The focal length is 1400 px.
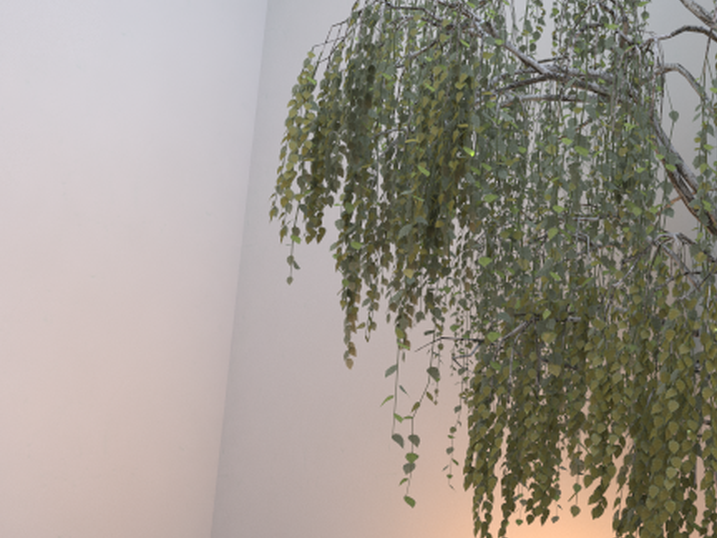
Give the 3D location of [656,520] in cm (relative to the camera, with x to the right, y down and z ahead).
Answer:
(52, 44, 236)

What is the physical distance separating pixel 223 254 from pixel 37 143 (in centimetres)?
88

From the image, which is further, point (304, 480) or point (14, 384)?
point (304, 480)

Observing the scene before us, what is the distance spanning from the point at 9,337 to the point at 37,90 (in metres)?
0.83

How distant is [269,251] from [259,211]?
7.1 inches

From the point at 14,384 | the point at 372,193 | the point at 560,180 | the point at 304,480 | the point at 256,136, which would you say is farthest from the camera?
the point at 256,136

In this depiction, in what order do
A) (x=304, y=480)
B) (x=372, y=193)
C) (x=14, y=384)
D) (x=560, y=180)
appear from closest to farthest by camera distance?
(x=560, y=180) < (x=372, y=193) < (x=14, y=384) < (x=304, y=480)

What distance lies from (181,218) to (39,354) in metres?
0.79

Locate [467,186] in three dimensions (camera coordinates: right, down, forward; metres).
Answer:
(0.24, -0.18, 3.14)

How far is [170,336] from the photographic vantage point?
16.9ft

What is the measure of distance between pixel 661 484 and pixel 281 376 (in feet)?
9.95

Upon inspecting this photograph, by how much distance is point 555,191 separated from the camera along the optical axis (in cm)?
274

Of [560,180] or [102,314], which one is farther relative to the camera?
[102,314]

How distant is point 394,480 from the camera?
4725 mm

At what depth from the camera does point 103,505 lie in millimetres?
4879

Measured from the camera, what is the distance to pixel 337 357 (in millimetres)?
5016

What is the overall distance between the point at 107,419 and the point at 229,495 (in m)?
0.58

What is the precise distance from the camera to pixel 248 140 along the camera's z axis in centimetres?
555

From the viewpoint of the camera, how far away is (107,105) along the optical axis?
5039mm

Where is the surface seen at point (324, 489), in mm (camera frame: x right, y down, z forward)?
(-106, 770, 4919)

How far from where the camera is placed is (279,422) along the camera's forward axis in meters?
5.13

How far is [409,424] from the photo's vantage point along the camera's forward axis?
187 inches

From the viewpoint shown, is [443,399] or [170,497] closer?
[443,399]
